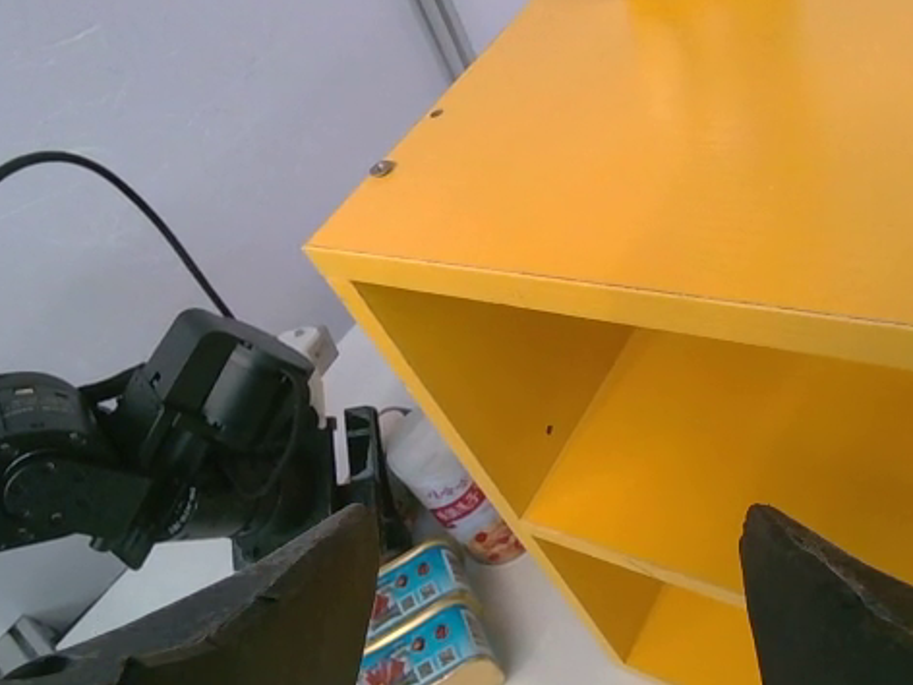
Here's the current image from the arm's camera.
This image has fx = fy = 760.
The tin at pixel (430,664) — left of the gripper or not? Answer yes or no.

yes

By how much should the gripper move forward to bring its tips level with the tin at pixel (430,664)?

101 mm

